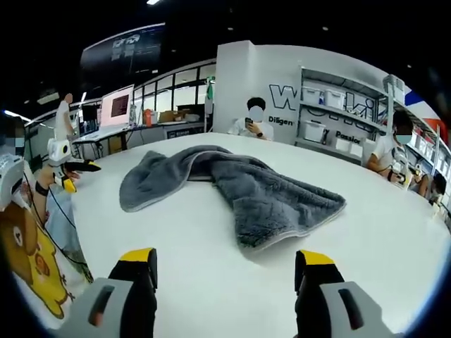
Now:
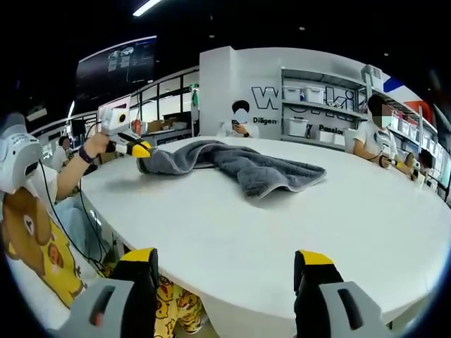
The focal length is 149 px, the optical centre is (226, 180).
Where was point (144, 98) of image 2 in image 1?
[160, 87]
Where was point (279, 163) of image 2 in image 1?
[291, 187]
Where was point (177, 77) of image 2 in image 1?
[194, 68]
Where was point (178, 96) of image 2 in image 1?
[194, 88]
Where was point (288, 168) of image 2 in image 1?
[301, 195]
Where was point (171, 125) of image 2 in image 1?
[183, 117]
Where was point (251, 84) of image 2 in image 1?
[270, 82]
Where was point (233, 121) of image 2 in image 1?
[247, 119]
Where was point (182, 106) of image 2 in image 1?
[197, 98]
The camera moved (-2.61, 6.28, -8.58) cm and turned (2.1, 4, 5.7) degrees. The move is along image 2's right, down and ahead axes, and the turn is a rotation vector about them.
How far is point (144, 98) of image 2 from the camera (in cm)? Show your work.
Match in image 1: (160, 87)
Lens distortion: too large to triangulate
Depth by eye ≈ 403.7 cm
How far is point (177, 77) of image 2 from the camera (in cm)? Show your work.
Match in image 1: (194, 68)
Lens distortion: too large to triangulate
Depth by eye ≈ 336.2 cm
